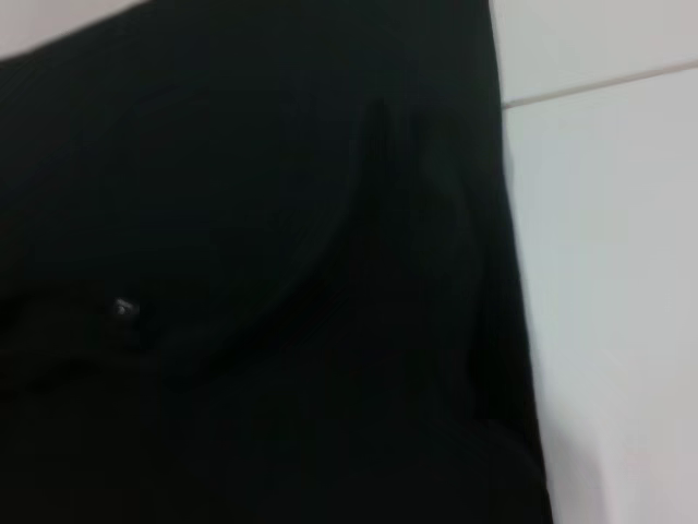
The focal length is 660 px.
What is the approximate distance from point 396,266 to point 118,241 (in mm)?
191

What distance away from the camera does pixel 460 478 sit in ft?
0.867

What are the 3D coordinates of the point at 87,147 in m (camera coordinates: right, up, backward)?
(-0.191, 0.083, -0.476)

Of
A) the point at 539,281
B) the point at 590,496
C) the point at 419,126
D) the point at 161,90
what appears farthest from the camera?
the point at 161,90

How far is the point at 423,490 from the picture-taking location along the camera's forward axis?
10.54 inches

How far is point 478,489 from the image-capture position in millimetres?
259

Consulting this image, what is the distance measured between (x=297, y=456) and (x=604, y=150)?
0.653 ft

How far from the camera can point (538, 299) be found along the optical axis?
0.287m

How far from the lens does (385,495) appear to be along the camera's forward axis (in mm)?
273

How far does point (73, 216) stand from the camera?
44.4cm

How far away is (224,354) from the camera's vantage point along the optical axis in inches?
13.41

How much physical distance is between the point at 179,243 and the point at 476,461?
21.8cm

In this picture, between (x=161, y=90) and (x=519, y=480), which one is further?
(x=161, y=90)

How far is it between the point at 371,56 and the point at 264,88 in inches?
2.95

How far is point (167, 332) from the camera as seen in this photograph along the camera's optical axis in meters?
0.362

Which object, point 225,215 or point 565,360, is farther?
point 225,215

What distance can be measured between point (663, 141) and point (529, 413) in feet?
0.449

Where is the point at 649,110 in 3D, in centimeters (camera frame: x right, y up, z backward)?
(13.6, 7.1, -30.8)

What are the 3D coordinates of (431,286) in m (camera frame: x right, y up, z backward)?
(0.036, -0.011, -0.311)

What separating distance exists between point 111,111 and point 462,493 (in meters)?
0.373

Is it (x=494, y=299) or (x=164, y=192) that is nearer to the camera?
(x=494, y=299)

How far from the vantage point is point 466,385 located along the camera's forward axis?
0.282 m

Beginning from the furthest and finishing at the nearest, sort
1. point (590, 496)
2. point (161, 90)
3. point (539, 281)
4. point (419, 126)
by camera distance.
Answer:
point (161, 90)
point (419, 126)
point (539, 281)
point (590, 496)
